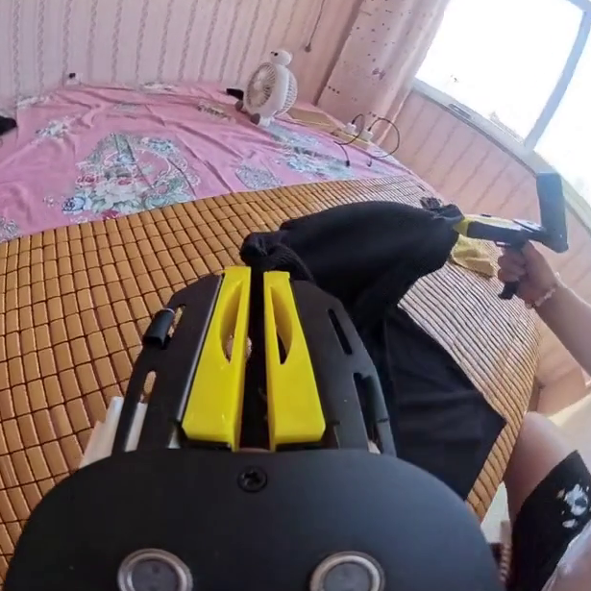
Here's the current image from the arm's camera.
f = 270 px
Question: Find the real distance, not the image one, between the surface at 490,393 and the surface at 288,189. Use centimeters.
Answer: 66.9

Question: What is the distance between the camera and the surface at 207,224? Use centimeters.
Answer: 48.8

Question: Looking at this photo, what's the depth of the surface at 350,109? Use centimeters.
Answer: 155.1

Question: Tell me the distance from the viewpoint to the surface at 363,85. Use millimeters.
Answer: 1411

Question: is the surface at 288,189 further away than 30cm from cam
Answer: yes

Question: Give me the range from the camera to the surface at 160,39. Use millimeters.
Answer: 808

